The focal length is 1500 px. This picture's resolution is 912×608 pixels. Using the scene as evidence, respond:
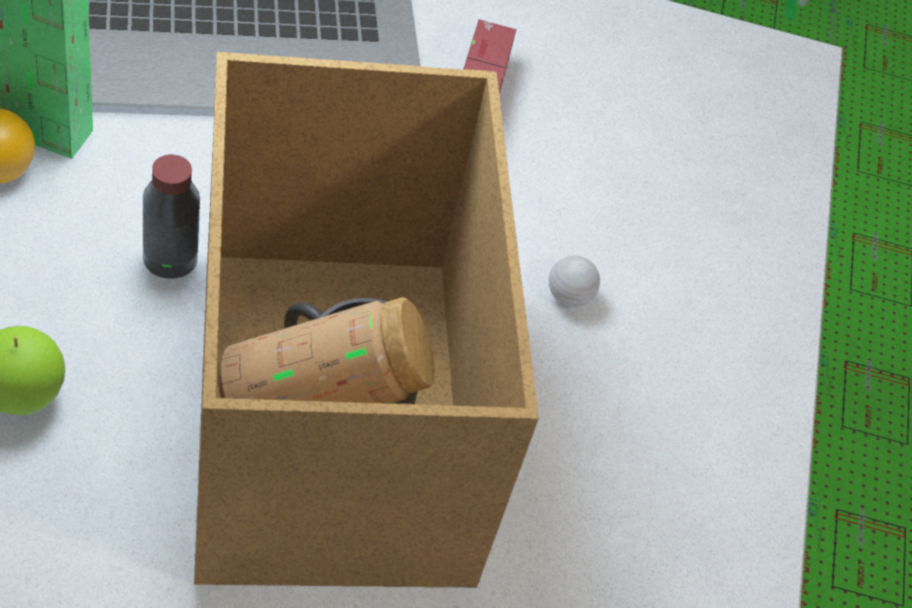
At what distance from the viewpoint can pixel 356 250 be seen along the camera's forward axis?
122.2cm

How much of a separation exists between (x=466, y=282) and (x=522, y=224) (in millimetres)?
185

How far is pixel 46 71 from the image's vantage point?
3.901ft

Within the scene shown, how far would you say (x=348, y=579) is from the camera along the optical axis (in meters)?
1.050

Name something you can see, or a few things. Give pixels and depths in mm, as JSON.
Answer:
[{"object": "bottle", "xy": [171, 218], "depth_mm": 1142}]

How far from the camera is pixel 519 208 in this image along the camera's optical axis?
4.288 feet

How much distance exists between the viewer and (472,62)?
1.348 m

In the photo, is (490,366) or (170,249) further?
(170,249)

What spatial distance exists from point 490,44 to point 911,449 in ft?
3.750

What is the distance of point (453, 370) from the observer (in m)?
1.168

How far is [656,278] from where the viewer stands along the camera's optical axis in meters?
1.282

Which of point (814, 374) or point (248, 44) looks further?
point (248, 44)

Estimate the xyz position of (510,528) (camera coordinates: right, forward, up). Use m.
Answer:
(0.040, 1.108, -0.166)

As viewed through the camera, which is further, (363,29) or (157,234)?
(363,29)

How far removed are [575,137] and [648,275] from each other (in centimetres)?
16.7

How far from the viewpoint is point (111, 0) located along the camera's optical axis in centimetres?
136.7

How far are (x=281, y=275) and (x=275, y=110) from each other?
0.172 metres

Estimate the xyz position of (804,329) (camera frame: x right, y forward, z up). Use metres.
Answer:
(0.296, 1.274, -0.021)
